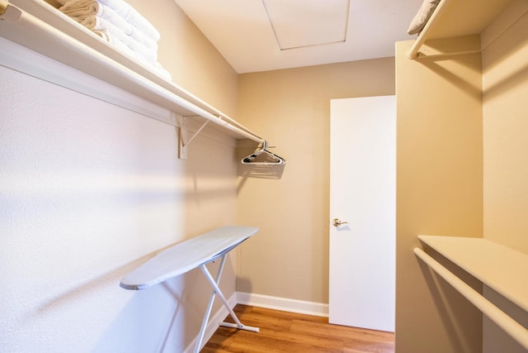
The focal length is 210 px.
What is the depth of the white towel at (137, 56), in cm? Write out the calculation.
Edge pixels: (96, 29), (171, 79)
True size ≈ 36.5 cm
Apparent size = sqrt((171 - 96)^2 + (79 - 29)^2) = 90 px
Depth = focal length * true size / apparent size = 210 * 36.5 / 90 = 85.2 cm
